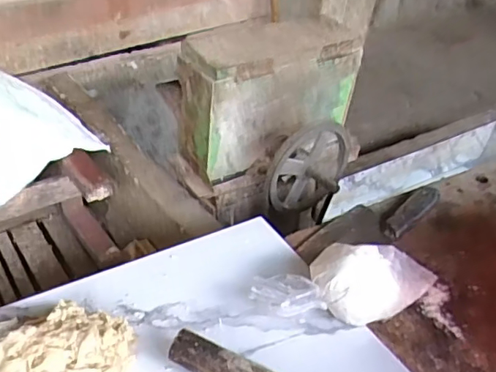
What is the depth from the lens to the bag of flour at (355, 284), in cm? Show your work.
Opposite edges: (254, 279), (432, 286)
Actual size across the line of sight ≈ 19.7 cm
Apparent size = sqrt((432 - 254)^2 + (286 - 279)^2) = 178 px
Focal length ≈ 540 px
Depth = focal length * actual size / apparent size = 540 * 19.7 / 178 = 59.8 cm
